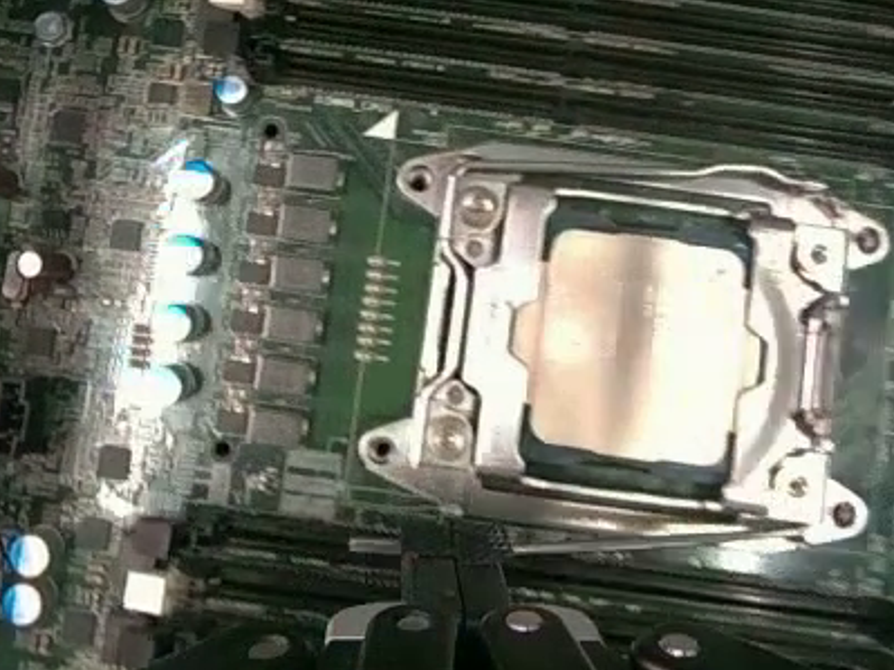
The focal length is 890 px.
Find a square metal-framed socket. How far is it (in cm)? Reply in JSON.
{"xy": [458, 326], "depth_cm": 18.1}
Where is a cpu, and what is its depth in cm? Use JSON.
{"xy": [630, 343], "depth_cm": 17.7}
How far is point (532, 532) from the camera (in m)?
0.18
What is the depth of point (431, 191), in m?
0.19
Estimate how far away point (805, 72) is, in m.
0.19
